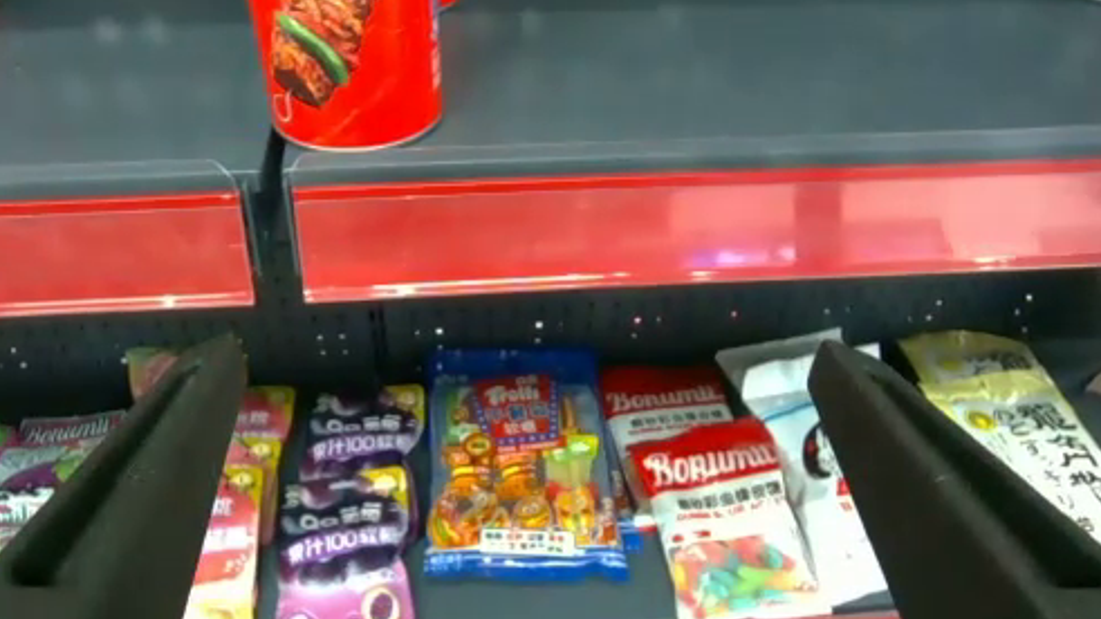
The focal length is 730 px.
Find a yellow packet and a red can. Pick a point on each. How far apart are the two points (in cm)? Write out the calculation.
Yellow packet: pixel (1007, 407), depth ≈ 67.5 cm
Red can: pixel (346, 32), depth ≈ 22.7 cm
Offset in the image plane ≈ 55.1 cm
Depth offset = 67.5 − 22.7 = 44.8 cm
Total distance = √(offset in the image plane² + depth offset²) = √(55.1² + 44.8²) = 71.0 cm
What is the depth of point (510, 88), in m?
0.291
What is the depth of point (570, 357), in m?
0.700
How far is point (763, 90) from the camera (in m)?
0.289
